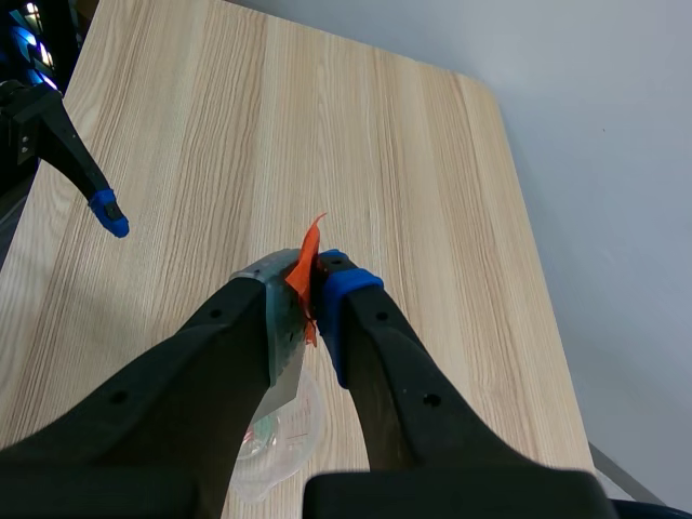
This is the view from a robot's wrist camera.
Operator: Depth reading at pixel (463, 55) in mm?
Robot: approximately 710 mm
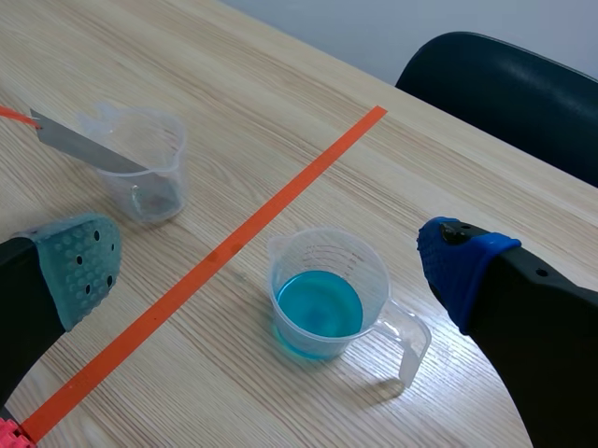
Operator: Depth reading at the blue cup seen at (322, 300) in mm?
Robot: approximately 328 mm
